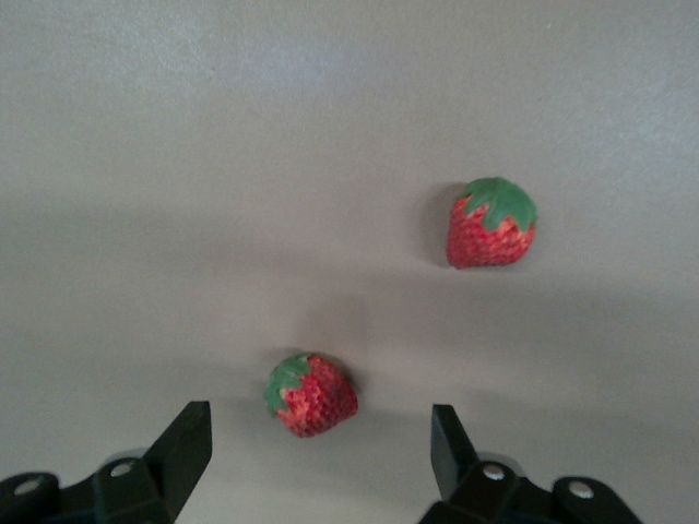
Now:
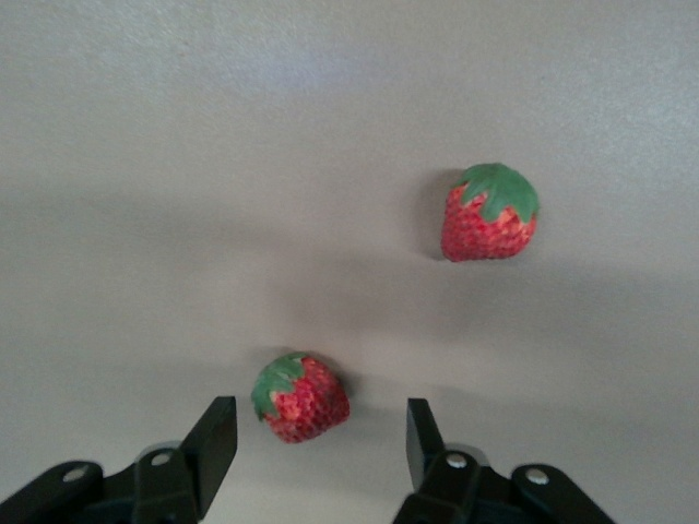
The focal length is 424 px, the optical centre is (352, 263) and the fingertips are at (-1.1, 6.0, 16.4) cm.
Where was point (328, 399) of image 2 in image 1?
[334, 392]
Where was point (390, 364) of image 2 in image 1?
[397, 362]
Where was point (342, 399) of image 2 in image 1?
[349, 393]
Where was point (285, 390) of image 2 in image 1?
[293, 387]
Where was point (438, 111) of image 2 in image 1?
[443, 130]
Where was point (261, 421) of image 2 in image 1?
[274, 418]
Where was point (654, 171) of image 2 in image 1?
[646, 185]
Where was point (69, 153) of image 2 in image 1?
[104, 167]
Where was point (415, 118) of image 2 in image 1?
[422, 135]
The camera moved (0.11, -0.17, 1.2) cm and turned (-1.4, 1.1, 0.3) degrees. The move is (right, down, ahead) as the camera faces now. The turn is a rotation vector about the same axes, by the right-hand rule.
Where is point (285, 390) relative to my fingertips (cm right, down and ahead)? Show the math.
Match in image 1: (293, 387)
Lens distortion: small
Without the rotation = (293, 387) rotated by (1.4, -1.1, -0.3) degrees = (286, 376)
Shift in y = 376 - 390 = -14 px
Pixels from centre = 376 - 263 = 113 px
Depth = (focal length * move down - pixels from centre * move ahead) / shift = (424 * (-0.17) - 113 * 1.2) / (-14) = (-72.08 - 135.6) / (-14) = -207.68 / (-14) = 14.8 cm
Right of the camera = (x - centre x) * depth / focal length = (285 - 352) * 14.8 / 424 = -2.3 cm
Down from the camera = (y - centre y) * depth / focal length = (390 - 263) * 14.8 / 424 = 4.4 cm
Offset = (right, down, depth) - fingertips = (-2.3, 4.4, 14.8) - (-1.1, 6.0, 16.4) = (-1.2, -1.6, -1.6) cm
Is that point where the fingertips would close? maybe
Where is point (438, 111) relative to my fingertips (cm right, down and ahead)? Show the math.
Match in image 1: (443, 130)
Lens distortion: small
Without the rotation = (443, 130) rotated by (1.4, -1.1, -0.3) degrees = (434, 119)
Shift in y = 119 - 111 = 8 px, too small to triangulate
Depth by eye: about 14.9 cm
Right of the camera = (x - centre x) * depth / focal length = (438 - 352) * 14.9 / 424 = 3.0 cm
Down from the camera = (y - centre y) * depth / focal length = (111 - 263) * 14.9 / 424 = -5.3 cm
Offset = (right, down, depth) - fingertips = (3.0, -5.3, 14.9) - (-1.1, 6.0, 16.4) = (4.1, -11.3, -1.5) cm
Is that point where the fingertips would close? no
